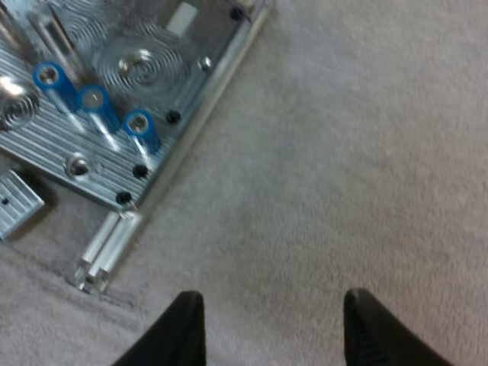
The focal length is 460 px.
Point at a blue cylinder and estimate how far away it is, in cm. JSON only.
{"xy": [49, 78], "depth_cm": 28.7}
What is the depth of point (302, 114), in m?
0.407
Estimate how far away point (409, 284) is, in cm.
39.2
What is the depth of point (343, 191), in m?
0.400
